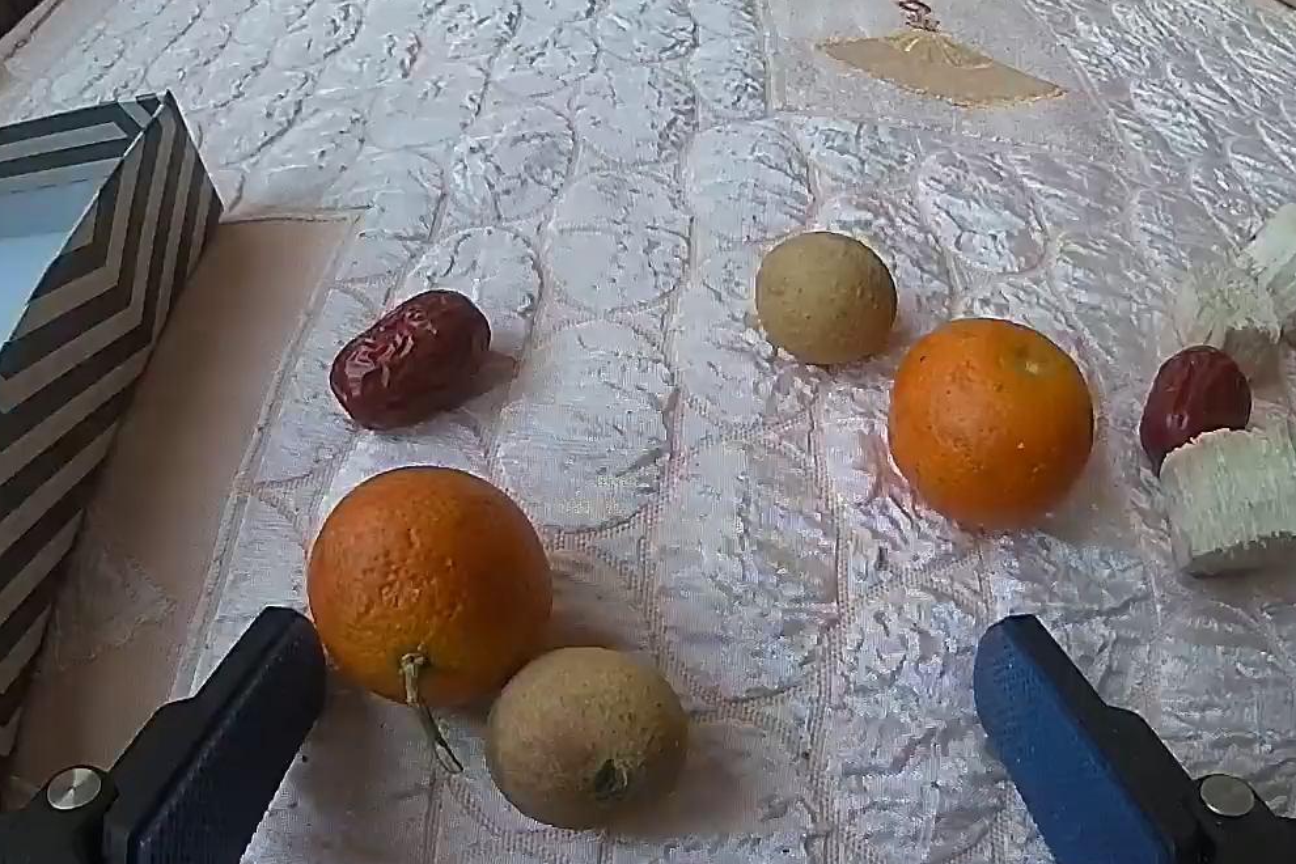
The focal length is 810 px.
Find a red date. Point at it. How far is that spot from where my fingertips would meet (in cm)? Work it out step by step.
Where the fingertips would meet: at (645, 622), depth ≈ 13.1 cm
Red date: at (411, 375), depth ≈ 13.0 cm
Forward = object depth - fingertip depth = 13.0 - 13.1 = -0.1 cm
Right of the fingertips ≈ -3.9 cm
Down from the fingertips ≈ -4.1 cm
Straight-line distance = sqrt(forward^2 + right^2 + down^2) = sqrt((-0.1)^2 + (-3.9)^2 + (-4.1)^2) = 5.7 cm
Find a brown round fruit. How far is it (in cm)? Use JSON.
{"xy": [588, 735], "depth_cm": 8.8}
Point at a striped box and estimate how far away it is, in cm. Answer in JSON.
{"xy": [45, 394], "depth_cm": 11.2}
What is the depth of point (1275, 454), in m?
0.099
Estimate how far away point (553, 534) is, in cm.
12.6
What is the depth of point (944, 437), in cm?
11.3
